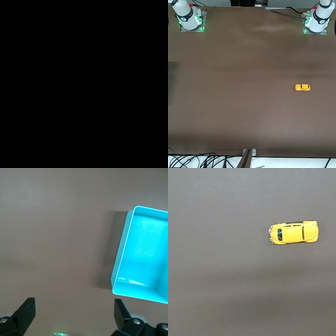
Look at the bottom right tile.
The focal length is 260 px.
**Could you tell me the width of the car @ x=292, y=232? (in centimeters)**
about 4 cm

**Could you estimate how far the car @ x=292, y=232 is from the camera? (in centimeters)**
about 56 cm

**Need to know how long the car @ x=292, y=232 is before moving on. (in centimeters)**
about 11 cm

